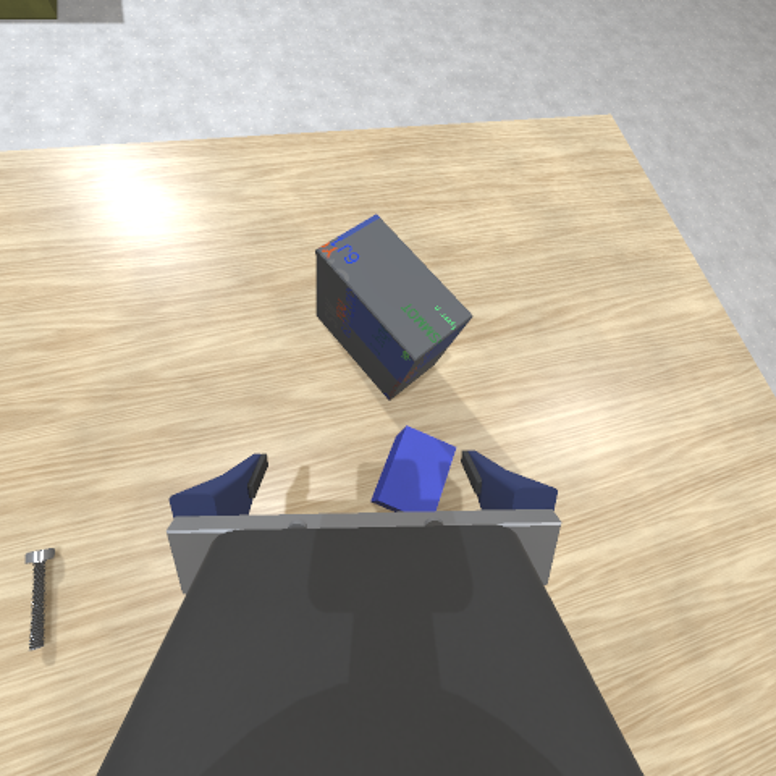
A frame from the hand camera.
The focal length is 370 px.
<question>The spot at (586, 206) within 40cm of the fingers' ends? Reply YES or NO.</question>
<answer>YES</answer>
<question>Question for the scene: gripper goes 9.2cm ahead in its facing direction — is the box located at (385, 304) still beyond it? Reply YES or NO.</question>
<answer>NO</answer>
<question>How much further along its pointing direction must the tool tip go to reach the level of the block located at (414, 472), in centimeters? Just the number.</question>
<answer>5.1</answer>
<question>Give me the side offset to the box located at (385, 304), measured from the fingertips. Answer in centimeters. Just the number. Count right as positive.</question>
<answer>1.1</answer>
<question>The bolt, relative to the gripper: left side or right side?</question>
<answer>left</answer>
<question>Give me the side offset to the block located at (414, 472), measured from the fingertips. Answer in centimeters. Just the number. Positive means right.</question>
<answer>2.7</answer>
